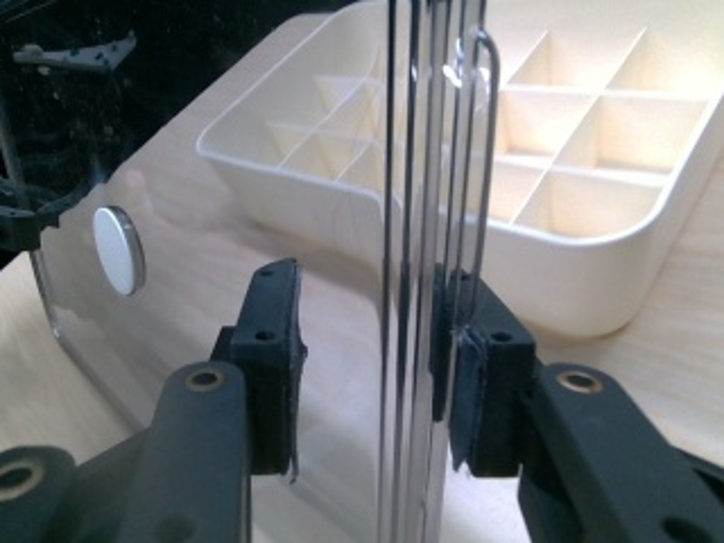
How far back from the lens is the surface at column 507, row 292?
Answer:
236 millimeters
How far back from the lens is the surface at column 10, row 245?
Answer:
268 millimeters
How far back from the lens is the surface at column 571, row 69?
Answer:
340 millimeters
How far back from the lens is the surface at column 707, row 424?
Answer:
204 millimeters
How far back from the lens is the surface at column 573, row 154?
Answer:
275 millimeters
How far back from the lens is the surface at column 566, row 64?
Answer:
340 millimeters
